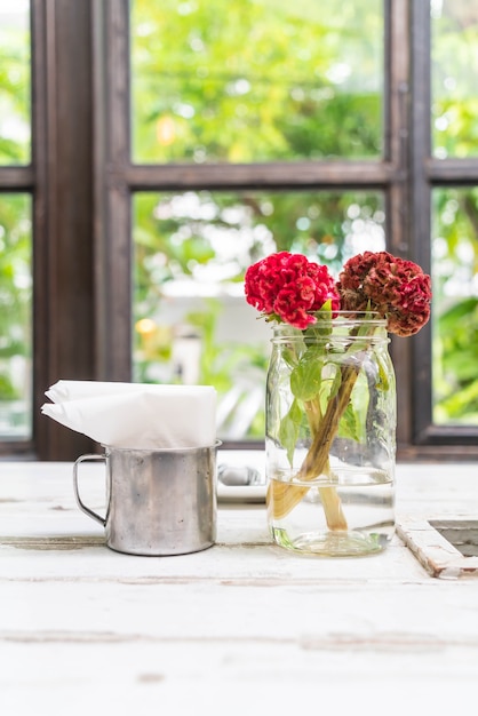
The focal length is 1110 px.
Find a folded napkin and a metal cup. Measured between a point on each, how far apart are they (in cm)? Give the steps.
Folded napkin: pixel (135, 413), depth ≈ 77.4 cm
Metal cup: pixel (157, 499), depth ≈ 77.4 cm
Offset in the image plane ≈ 6.1 cm
Depth offset = 77.4 - 77.4 = 0.0 cm
Straight-line distance = sqrt(offset in the image plane^2 + depth offset^2) = sqrt(6.1^2 + 0.0^2) = 6.1 cm
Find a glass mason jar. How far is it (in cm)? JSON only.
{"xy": [332, 437], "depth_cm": 78.4}
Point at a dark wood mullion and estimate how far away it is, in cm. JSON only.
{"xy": [257, 174], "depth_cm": 153.7}
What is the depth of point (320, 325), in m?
0.78
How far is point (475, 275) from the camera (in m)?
1.60
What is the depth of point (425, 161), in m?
1.52
